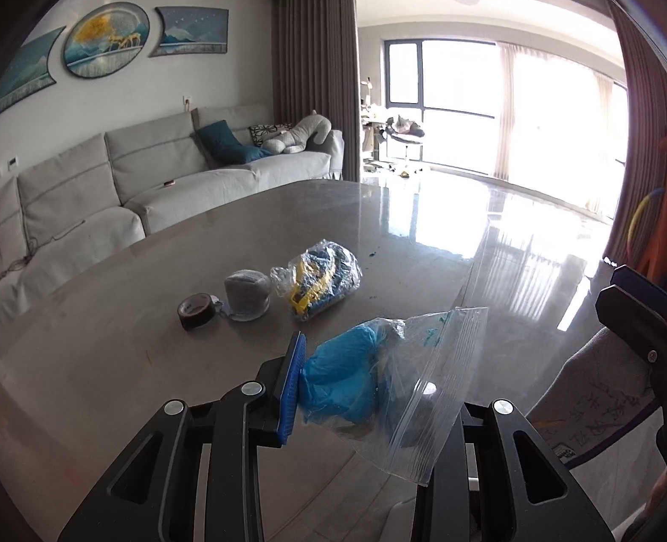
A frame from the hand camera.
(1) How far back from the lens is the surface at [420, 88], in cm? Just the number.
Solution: 306.8
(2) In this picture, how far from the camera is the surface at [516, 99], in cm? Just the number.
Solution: 226.3
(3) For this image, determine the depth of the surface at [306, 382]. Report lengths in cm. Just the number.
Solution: 8.5
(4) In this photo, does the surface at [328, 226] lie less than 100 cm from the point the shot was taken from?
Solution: Yes
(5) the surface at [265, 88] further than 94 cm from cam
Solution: Yes
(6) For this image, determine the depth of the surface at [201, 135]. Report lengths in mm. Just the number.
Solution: 1602
